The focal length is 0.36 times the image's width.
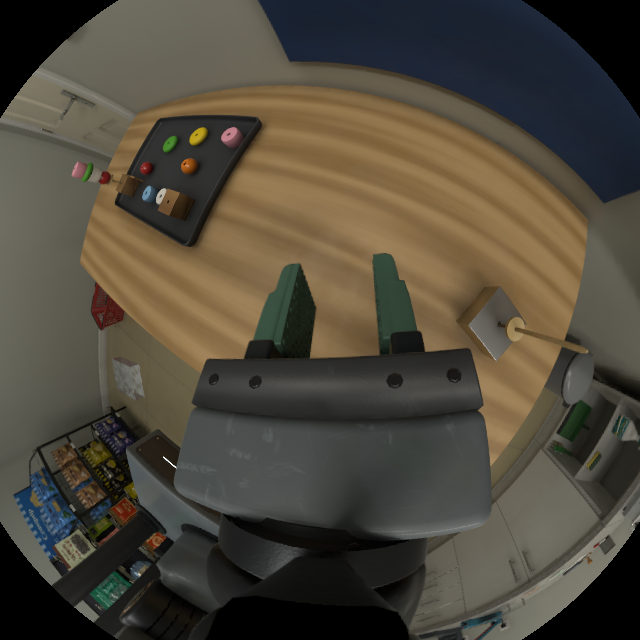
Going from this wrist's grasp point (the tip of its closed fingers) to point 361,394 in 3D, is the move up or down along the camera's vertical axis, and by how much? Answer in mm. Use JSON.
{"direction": "down", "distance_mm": 41}

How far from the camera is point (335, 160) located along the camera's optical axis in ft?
0.766

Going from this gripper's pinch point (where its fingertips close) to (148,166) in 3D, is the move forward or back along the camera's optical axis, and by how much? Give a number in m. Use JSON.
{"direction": "forward", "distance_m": 0.146}

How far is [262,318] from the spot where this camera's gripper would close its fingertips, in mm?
53

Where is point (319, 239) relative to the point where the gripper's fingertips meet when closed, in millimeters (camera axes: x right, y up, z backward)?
(-13, 71, -120)

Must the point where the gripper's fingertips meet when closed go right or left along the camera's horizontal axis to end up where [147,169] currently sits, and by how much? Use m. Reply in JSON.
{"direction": "left", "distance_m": 0.340}

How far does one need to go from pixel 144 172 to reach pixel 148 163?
19 mm

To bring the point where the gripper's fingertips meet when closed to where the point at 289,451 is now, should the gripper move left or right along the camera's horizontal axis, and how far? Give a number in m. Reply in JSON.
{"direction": "left", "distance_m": 0.020}

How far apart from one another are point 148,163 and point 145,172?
0.019 meters

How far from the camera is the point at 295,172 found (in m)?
0.245

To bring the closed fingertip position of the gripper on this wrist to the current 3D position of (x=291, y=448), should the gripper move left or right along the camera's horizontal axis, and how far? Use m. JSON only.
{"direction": "left", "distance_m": 0.020}

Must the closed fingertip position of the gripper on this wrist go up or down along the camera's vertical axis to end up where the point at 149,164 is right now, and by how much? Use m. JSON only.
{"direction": "up", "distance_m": 0.276}

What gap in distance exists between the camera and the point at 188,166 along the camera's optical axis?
0.250 meters

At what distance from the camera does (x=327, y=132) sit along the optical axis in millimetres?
230

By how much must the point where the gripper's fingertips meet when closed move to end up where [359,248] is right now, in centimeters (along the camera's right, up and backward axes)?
(3.1, 5.8, -11.2)

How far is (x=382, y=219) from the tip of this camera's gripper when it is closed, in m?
0.149

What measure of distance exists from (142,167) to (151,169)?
20 mm

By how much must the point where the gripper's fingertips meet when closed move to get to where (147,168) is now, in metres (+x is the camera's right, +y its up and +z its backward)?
(-0.340, 0.267, -0.146)

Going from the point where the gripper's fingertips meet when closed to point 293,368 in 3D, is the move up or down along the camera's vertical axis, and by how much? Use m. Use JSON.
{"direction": "down", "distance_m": 0.036}

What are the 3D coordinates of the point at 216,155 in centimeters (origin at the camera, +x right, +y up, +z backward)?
(-15.9, 25.3, -26.1)
